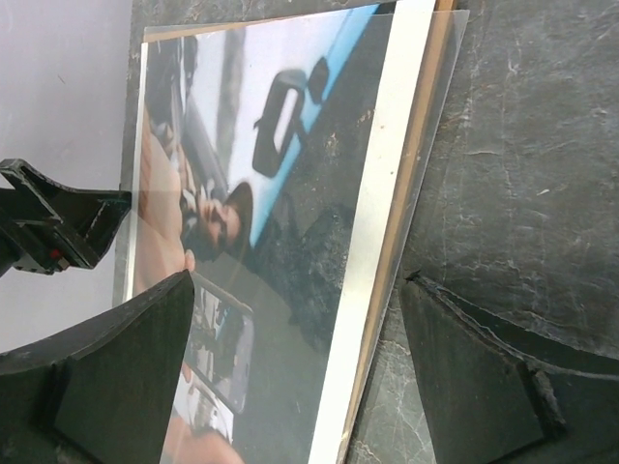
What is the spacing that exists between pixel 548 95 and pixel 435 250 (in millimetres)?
57

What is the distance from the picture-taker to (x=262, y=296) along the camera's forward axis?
22.1 cm

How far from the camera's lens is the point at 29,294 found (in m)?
0.49

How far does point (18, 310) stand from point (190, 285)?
0.47m

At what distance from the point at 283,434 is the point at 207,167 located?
162 millimetres

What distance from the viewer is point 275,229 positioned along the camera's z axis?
0.21 meters

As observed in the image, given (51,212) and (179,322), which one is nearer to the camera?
(179,322)

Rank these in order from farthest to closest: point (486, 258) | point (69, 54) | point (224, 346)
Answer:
1. point (69, 54)
2. point (224, 346)
3. point (486, 258)

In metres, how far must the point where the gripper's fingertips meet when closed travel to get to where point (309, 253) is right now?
0.04

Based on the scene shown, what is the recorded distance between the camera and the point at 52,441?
0.212 ft

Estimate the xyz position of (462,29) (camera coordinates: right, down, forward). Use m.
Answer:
(0.049, -0.065, 0.134)

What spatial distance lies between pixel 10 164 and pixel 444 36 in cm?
28.3

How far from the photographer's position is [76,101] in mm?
455

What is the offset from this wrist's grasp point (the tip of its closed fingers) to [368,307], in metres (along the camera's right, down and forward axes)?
(0.028, 0.012, 0.014)

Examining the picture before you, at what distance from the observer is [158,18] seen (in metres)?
0.33

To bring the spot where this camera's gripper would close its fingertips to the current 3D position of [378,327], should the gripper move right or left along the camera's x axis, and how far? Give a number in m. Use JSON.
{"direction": "right", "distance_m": 0.032}

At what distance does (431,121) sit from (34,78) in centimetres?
44.9

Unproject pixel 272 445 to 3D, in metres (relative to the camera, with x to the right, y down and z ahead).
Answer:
(-0.020, 0.112, 0.218)

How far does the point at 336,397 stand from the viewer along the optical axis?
178 millimetres

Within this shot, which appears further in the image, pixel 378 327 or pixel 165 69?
pixel 165 69

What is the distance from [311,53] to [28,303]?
49.2 cm

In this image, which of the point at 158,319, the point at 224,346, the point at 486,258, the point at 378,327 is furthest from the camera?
the point at 224,346

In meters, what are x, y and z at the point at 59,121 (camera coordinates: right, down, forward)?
(-0.276, -0.122, 0.453)

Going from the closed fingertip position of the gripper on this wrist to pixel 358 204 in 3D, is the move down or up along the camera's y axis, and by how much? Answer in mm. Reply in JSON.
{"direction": "up", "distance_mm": 28}

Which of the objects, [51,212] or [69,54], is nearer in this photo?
[51,212]

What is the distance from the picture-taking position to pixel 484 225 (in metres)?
0.13

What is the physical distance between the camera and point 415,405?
6.02 inches
